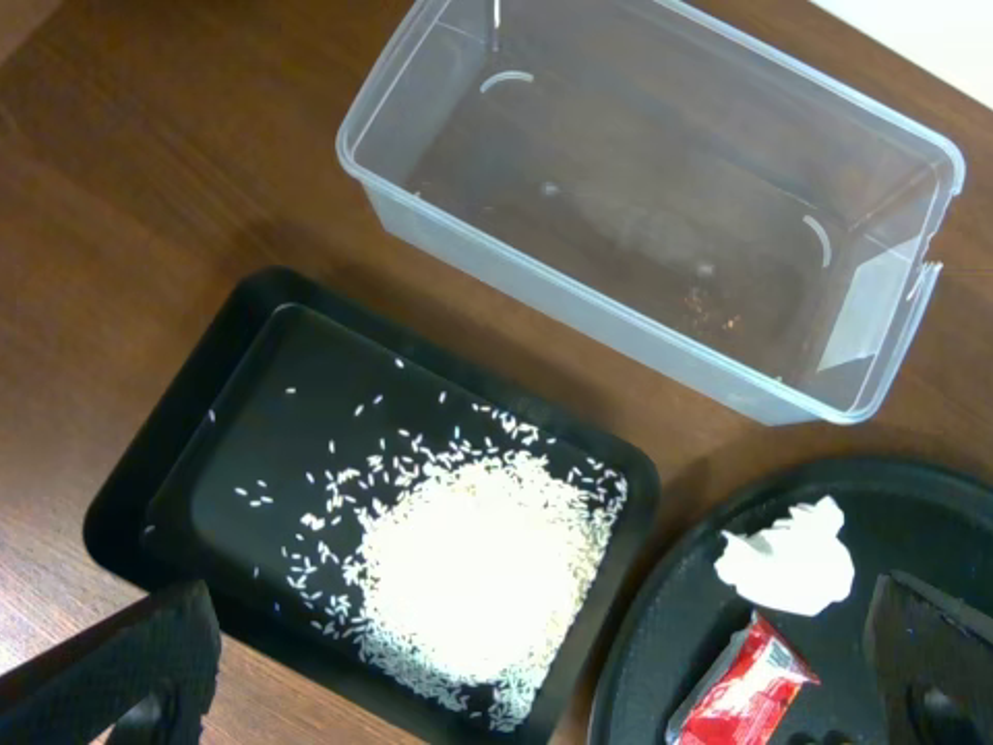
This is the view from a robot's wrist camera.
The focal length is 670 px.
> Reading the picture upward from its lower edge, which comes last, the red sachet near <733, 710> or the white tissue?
the white tissue
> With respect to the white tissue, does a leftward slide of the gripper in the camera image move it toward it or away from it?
away from it
